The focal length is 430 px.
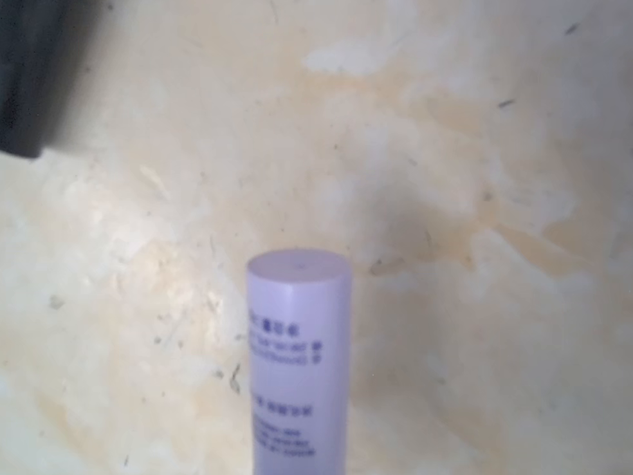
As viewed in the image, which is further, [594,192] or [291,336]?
[594,192]

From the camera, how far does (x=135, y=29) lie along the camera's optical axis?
0.103 metres

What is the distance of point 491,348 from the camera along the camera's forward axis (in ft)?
0.374

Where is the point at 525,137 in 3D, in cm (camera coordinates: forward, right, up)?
(10.6, 4.7, 2.1)

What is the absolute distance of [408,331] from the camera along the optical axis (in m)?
0.114

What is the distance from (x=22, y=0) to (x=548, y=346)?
0.140m

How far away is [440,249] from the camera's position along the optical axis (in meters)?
0.110

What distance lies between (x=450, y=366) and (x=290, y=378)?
0.212ft

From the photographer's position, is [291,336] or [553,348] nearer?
[291,336]

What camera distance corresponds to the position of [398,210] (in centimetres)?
10.9

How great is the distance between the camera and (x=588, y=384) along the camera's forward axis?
115 mm

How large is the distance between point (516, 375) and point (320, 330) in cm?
7.5

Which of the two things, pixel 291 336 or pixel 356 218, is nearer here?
pixel 291 336

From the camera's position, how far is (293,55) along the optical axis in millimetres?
103

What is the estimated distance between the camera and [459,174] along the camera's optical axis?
10.7cm

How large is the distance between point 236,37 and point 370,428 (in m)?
0.100

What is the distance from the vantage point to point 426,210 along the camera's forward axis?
108 millimetres

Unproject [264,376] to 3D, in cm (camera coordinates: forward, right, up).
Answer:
(6.7, -0.8, -2.1)

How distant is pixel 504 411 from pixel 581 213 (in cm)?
5.1

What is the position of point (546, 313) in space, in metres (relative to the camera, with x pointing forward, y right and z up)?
(0.112, 0.058, -0.019)

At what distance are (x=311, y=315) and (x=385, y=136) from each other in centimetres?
5.6
